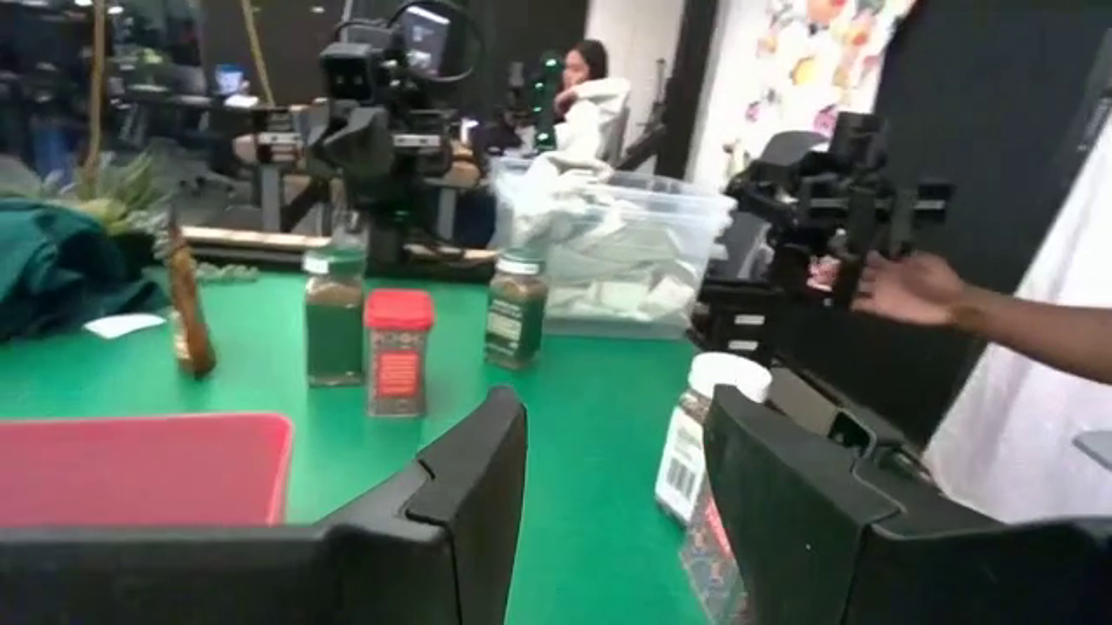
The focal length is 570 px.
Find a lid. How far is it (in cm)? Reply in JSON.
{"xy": [400, 306], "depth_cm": 48.3}
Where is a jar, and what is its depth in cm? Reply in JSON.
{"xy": [518, 285], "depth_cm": 53.7}
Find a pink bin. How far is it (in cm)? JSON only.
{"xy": [186, 469], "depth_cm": 28.8}
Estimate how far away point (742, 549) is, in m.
0.087
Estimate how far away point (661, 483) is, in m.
0.396
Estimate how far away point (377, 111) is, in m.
0.522
